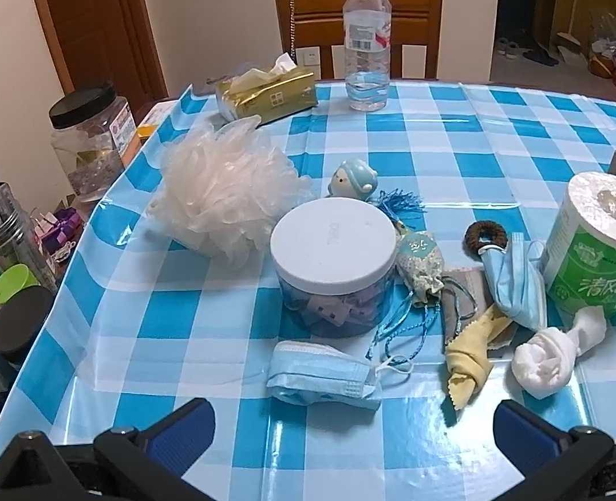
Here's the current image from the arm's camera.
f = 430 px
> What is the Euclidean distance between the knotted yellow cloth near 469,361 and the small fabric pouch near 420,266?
Best guess: 0.100m.
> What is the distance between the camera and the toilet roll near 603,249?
It's 0.274m away.
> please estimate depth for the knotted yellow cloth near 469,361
Looks like 0.288m.
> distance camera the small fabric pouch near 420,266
0.360m or so.
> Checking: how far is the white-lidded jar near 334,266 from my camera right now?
Its depth is about 0.311m.
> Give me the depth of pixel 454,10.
About 1.834m from the camera.
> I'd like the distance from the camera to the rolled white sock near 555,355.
The camera is 0.271m from the rolled white sock near 555,355.
